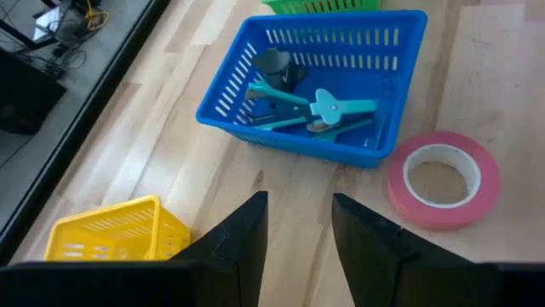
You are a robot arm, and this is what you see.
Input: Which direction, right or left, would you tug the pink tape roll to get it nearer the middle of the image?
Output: left
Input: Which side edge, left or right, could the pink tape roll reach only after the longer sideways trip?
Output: left
